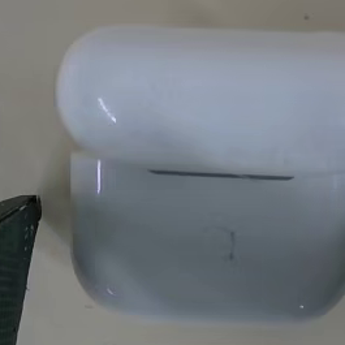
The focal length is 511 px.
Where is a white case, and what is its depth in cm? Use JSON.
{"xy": [224, 171], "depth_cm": 7.8}
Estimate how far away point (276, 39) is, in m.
0.078
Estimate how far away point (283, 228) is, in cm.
8.4
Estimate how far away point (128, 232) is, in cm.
8.6
